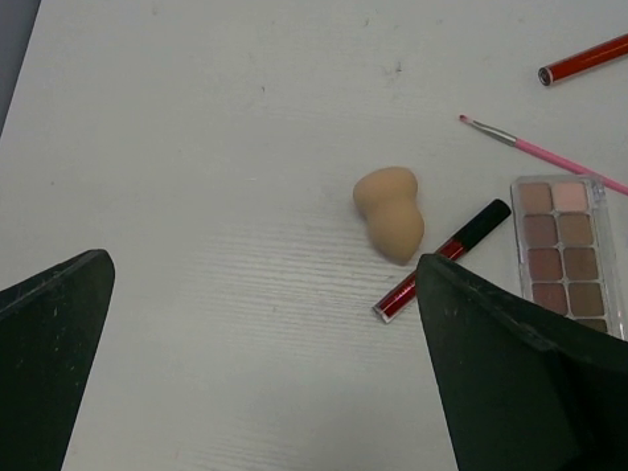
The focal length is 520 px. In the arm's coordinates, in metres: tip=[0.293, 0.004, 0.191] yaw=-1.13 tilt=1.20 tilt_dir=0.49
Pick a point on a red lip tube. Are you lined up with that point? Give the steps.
Red lip tube: pixel (495, 213)
Where the gripper would land if it went straight down: (306, 319)
Offset right in the picture ≈ 0.117 m
Offset up in the picture ≈ 0.062 m
Picture right, in the arm's axes = (cos(yaw), sin(yaw)) = (cos(-1.13), sin(-1.13)) = (0.427, -0.904)
Picture up, in the arm's axes = (-sin(yaw), cos(yaw)) = (0.904, 0.427)
Move = offset right × picture right + offset up × picture up = 0.117 × (0.427, -0.904) + 0.062 × (0.904, 0.427) = (0.106, -0.079) m
Goal = tip + move = (0.293, 0.004) + (0.106, -0.079) = (0.399, -0.075) m
Distance to move = √(0.106² + (-0.079)²) = 0.132 m
Lined up (within 0.02 m)? 0.132 ≥ 0.02, so no
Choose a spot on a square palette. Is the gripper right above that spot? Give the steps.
Square palette: pixel (566, 250)
Where the gripper would land if it went straight down: (306, 319)
Offset right in the picture ≈ 0.158 m
Offset up in the picture ≈ 0.039 m
Picture right, in the arm's axes = (cos(yaw), sin(yaw)) = (cos(-1.13), sin(-1.13)) = (0.427, -0.904)
Picture up, in the arm's axes = (-sin(yaw), cos(yaw)) = (0.904, 0.427)
Move = offset right × picture right + offset up × picture up = 0.158 × (0.427, -0.904) + 0.039 × (0.904, 0.427) = (0.103, -0.126) m
Goal = tip + move = (0.293, 0.004) + (0.103, -0.126) = (0.396, -0.122) m
Distance to move = √(0.103² + (-0.126)²) = 0.163 m
Lined up (within 0.02 m)? 0.163 ≥ 0.02, so no
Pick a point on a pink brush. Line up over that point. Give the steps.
Pink brush: pixel (501, 135)
Where the gripper would land if it went straight down: (306, 319)
Offset right in the picture ≈ 0.129 m
Offset up in the picture ≈ 0.116 m
Picture right, in the arm's axes = (cos(yaw), sin(yaw)) = (cos(-1.13), sin(-1.13)) = (0.427, -0.904)
Picture up, in the arm's axes = (-sin(yaw), cos(yaw)) = (0.904, 0.427)
Move = offset right × picture right + offset up × picture up = 0.129 × (0.427, -0.904) + 0.116 × (0.904, 0.427) = (0.160, -0.067) m
Goal = tip + move = (0.293, 0.004) + (0.160, -0.067) = (0.453, -0.063) m
Distance to move = √(0.160² + (-0.067)²) = 0.173 m
Lined up before moving (within 0.02 m)? 0.173 ≥ 0.02, so no
